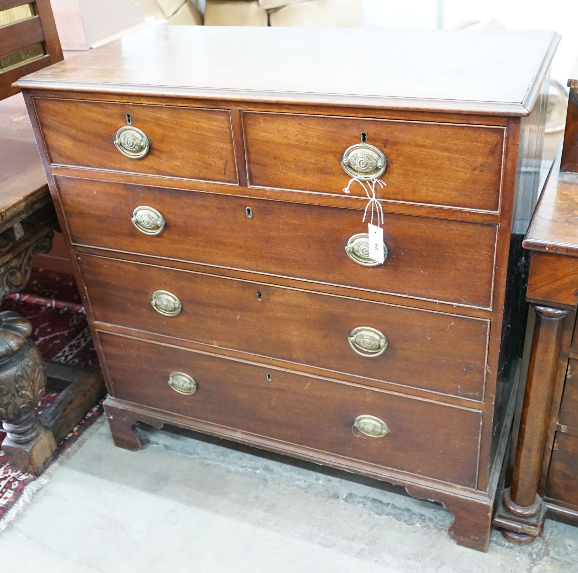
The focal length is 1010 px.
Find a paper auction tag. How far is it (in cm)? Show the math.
Position in the image: (376, 243)
Opposite edges: (374, 225), (378, 262)
Size in pixels = √((378 - 374)² + (262 - 225)²) = 37 px
True size ≈ 7.5 cm
Depth = focal length × true size / size in pixels = 1010 × 7.5 / 37 = 204.7 cm
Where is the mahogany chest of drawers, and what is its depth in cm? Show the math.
Position in the image: (293, 249)
Opposite edges: (43, 71), (516, 379)
Size in pixels = √((516 - 43)² + (379 - 71)²) = 564 px
True size ≈ 121.5 cm
Depth = focal length × true size / size in pixels = 1010 × 121.5 / 564 = 217.6 cm
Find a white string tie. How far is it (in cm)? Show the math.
Position in the image: (369, 196)
Opposite edges: (357, 177), (383, 224)
Size in pixels = √((383 - 357)² + (224 - 177)²) = 54 px
True size ≈ 10.5 cm
Depth = focal length × true size / size in pixels = 1010 × 10.5 / 54 = 196.4 cm
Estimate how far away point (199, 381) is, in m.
2.523
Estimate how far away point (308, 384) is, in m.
2.364
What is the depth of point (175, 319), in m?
2.432
